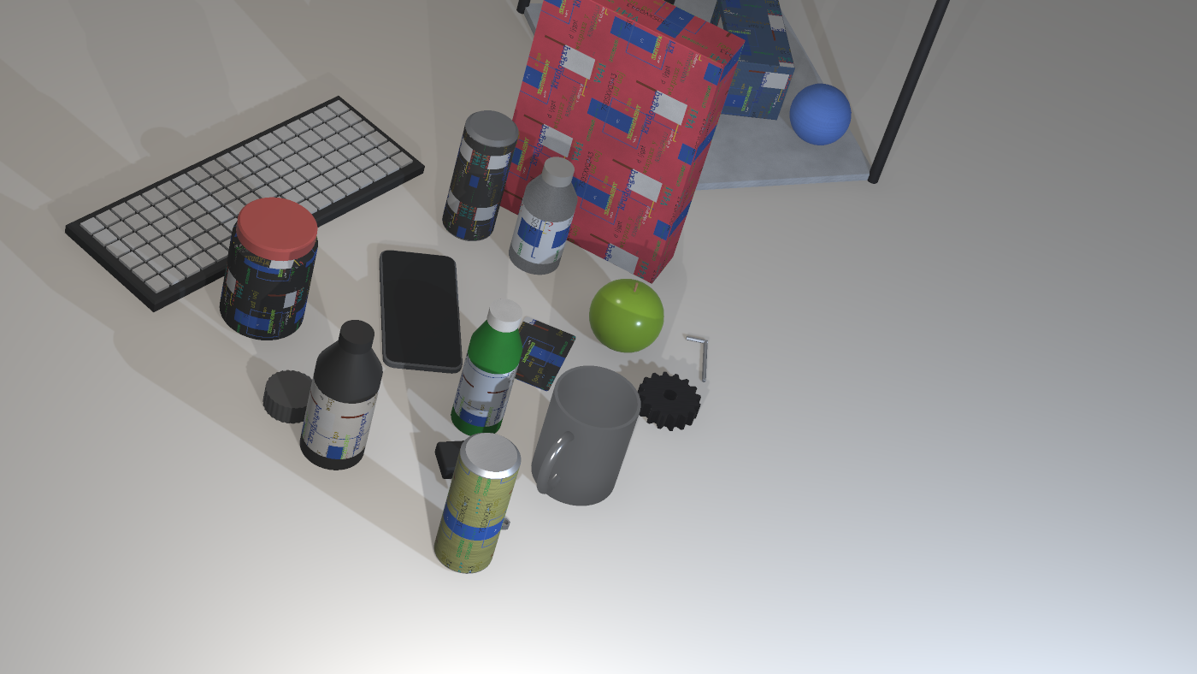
What gripper opening do I need for the bottle at (x=342, y=399) in cm? Roughly is fine. 6
Hey, how wide's the ball in cm? Roughly is fine. 7
What's the spatial distance between the ball at (x=820, y=114) and the bottle at (x=342, y=399) in cm? Roughly is fine. 74
Between the ball and the bottle at (x=342, y=399), which is at greater depth? ball
